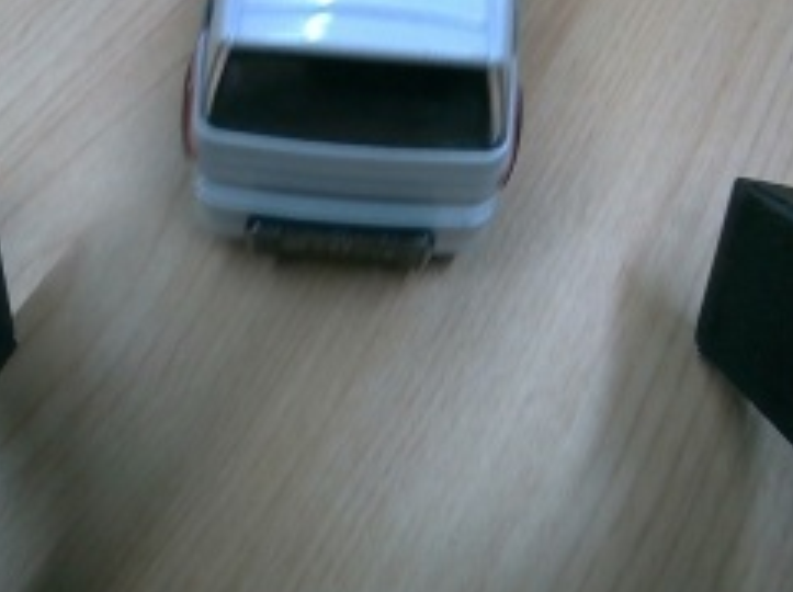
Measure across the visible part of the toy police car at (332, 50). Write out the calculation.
True span ≈ 3.4 cm
Edge pixels: (195, 50), (511, 50)
Span in pixels = 511 - 195 = 316 px
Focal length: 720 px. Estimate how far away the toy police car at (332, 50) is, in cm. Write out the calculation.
Distance = focal length · true span / span in pixels = 720 · 3.4 / 316 = 7.7 cm
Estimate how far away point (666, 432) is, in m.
0.094
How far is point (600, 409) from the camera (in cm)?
9.5
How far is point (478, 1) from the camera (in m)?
0.076
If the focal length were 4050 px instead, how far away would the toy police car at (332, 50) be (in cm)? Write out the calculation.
Distance = focal length · true span / span in pixels = 4050 · 3.4 / 316 = 43.6 cm
